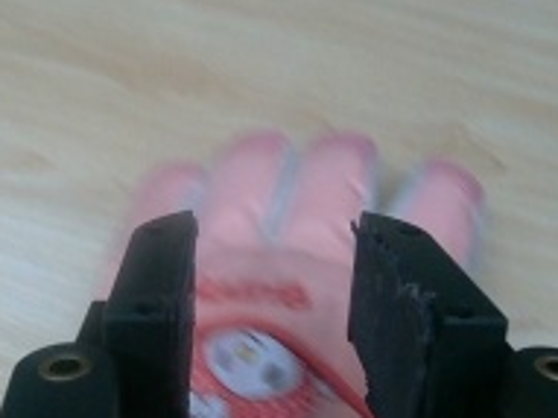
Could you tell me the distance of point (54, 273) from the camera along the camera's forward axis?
208 mm

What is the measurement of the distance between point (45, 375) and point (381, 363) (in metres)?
0.05

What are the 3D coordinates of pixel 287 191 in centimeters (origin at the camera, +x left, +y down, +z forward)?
(-0.2, -0.5, 18.9)

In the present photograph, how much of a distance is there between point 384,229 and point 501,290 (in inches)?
5.45

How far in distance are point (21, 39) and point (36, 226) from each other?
9.9 cm

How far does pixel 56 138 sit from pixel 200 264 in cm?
10.8

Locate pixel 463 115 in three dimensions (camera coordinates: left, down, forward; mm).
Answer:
(-73, -37, 266)

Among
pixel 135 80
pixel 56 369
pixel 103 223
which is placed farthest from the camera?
pixel 135 80

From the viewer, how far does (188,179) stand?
0.672 ft

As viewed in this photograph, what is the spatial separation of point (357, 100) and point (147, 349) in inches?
8.23

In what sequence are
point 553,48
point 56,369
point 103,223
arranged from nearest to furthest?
point 56,369
point 103,223
point 553,48

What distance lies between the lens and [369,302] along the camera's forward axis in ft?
0.32

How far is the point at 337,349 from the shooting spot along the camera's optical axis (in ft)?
0.49

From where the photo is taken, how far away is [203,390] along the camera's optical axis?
0.15 m

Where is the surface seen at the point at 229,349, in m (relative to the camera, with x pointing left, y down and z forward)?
(0.012, 0.034, 0.150)

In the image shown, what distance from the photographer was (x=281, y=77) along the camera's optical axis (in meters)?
0.27

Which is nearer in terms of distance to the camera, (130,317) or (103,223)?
(130,317)

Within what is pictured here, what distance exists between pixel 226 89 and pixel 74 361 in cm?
20.7

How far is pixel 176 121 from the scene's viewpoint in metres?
0.25

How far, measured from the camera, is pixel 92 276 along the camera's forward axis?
209 millimetres

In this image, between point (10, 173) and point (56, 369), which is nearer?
point (56, 369)

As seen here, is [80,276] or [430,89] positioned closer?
[80,276]

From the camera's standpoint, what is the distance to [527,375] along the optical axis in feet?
0.23
